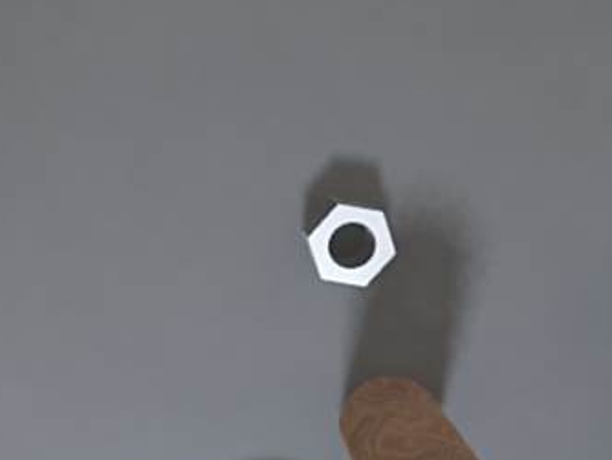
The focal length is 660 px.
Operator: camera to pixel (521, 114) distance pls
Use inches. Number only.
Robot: 9.3
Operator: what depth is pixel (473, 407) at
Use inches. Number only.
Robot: 10.2
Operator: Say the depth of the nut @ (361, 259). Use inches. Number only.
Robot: 9.1
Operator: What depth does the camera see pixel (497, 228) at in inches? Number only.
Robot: 9.6
